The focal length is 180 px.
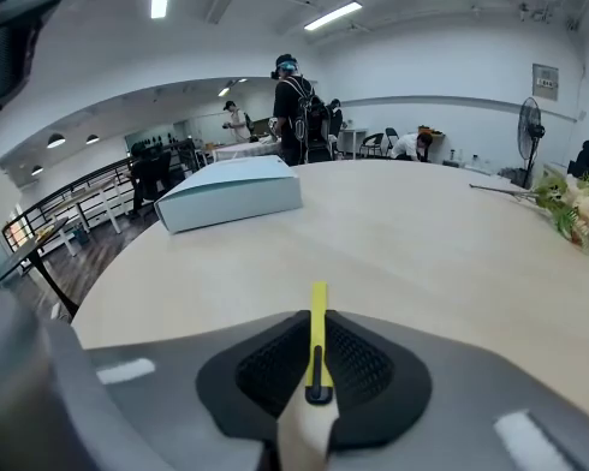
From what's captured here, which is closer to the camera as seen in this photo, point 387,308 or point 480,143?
point 387,308

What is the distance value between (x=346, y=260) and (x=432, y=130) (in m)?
4.25

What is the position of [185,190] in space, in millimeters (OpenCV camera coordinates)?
(-177, -70, 271)

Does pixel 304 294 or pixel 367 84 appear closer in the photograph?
pixel 304 294

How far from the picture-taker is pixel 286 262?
204 millimetres

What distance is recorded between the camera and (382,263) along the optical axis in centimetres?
17.8

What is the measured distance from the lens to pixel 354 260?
0.19 meters

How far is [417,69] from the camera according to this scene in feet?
7.47

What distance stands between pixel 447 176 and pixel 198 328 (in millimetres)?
654

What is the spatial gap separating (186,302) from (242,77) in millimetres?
4586

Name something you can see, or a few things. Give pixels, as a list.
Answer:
- utility knife [319, 327]

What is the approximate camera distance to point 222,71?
109.38 inches

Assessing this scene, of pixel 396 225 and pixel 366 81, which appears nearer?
pixel 396 225

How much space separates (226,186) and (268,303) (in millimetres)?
200

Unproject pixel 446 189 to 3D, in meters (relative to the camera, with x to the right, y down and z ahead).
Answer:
(0.353, -0.104, 0.329)

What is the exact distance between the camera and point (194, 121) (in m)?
5.34

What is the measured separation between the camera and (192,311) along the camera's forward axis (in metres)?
0.16

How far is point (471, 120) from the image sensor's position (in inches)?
82.68
